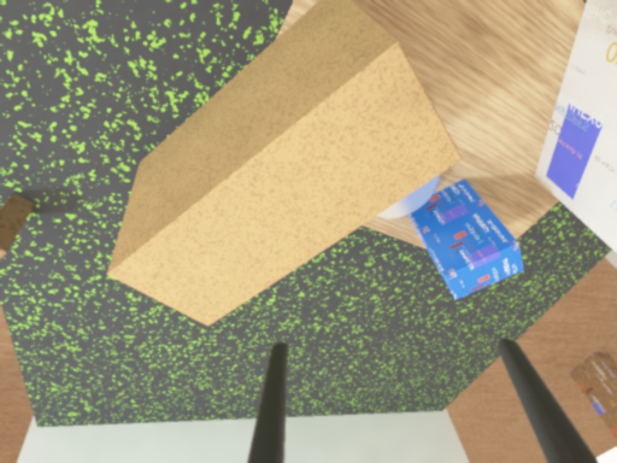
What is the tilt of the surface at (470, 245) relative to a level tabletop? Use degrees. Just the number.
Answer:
90
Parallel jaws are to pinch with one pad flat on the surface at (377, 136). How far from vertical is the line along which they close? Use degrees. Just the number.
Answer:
0
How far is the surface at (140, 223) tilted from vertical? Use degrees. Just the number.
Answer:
0
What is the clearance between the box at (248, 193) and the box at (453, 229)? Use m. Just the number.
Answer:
0.14
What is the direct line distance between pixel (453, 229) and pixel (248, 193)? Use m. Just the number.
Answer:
0.25
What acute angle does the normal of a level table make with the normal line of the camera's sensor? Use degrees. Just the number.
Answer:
42
